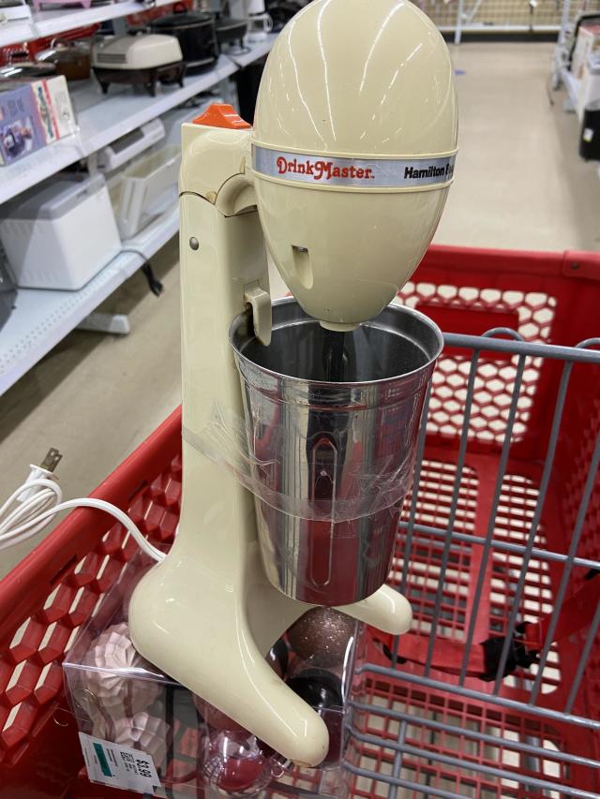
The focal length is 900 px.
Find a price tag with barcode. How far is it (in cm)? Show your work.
Pixel: (119, 765)
Edges: (82, 747), (159, 785)
Apparent size = sqrt((159 - 82)^2 + (785 - 747)^2) = 86 px
Physical size ≈ 5.5 cm
Depth = focal length * physical size / apparent size = 900 * 5.5 / 86 = 57.6 cm
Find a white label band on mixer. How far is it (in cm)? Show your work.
Pixel: (353, 169)
Edges: (252, 165), (453, 174)
Apparent size = sqrt((453 - 252)^2 + (174 - 165)^2) = 201 px
Physical size ≈ 8.6 cm
Depth = focal length * physical size / apparent size = 900 * 8.6 / 201 = 38.5 cm
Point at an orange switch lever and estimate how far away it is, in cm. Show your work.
Pixel: (221, 117)
Edges: (197, 116), (251, 125)
Apparent size = sqrt((251 - 197)^2 + (125 - 116)^2) = 55 px
Physical size ≈ 2.9 cm
Depth = focal length * physical size / apparent size = 900 * 2.9 / 55 = 47.5 cm
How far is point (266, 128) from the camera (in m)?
0.399
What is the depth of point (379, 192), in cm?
38.3
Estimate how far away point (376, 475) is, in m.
0.476
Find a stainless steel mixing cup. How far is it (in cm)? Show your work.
Pixel: (331, 445)
Edges: (320, 602), (345, 332)
Apparent size = sqrt((345 - 320)^2 + (602 - 332)^2) = 271 px
Physical size ≈ 14.7 cm
Depth = focal length * physical size / apparent size = 900 * 14.7 / 271 = 48.8 cm
